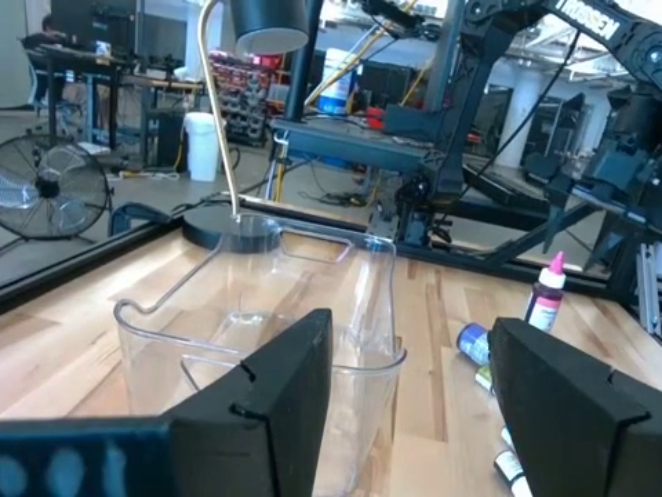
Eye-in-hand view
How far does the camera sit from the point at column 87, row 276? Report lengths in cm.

Approx. 49.6 centimetres.

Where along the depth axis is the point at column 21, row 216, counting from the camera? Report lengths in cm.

Approx. 218.0 centimetres.

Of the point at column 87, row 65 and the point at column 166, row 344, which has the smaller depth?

The point at column 166, row 344.

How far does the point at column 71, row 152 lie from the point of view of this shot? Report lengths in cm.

Approx. 224.3 centimetres.

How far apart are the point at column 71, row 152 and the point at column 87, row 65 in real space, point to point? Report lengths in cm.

Approx. 133.6 centimetres.

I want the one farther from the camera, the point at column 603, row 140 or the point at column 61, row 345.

The point at column 603, row 140.

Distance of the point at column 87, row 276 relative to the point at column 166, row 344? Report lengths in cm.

Approx. 28.4 centimetres.

